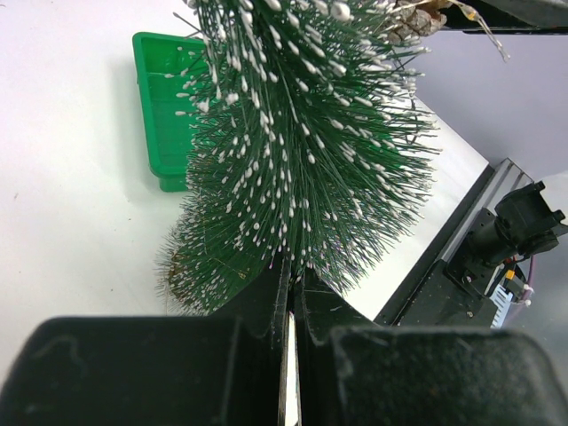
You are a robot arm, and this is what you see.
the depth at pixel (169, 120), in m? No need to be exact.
0.49 m
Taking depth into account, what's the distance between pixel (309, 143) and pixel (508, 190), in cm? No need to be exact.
75 cm
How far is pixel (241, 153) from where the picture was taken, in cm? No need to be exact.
12 cm
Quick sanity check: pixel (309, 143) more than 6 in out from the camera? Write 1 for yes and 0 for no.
0
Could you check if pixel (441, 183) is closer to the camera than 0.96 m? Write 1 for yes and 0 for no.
1
